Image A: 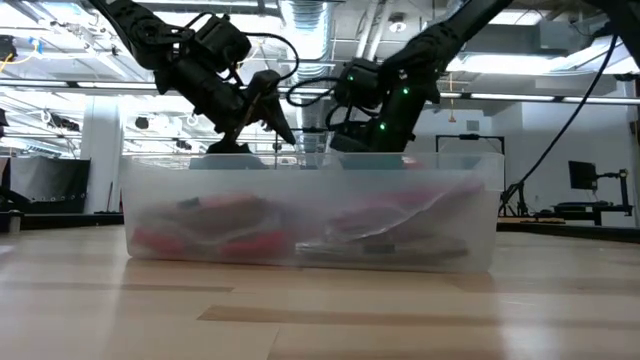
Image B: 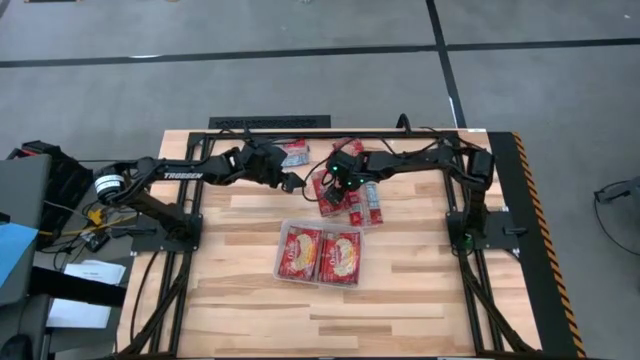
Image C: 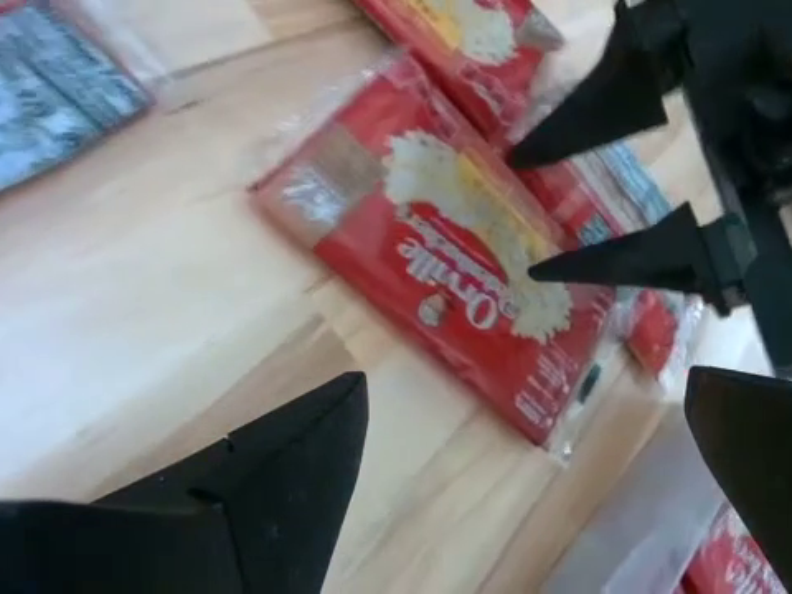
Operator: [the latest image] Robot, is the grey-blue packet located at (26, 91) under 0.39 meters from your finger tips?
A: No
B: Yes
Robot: B
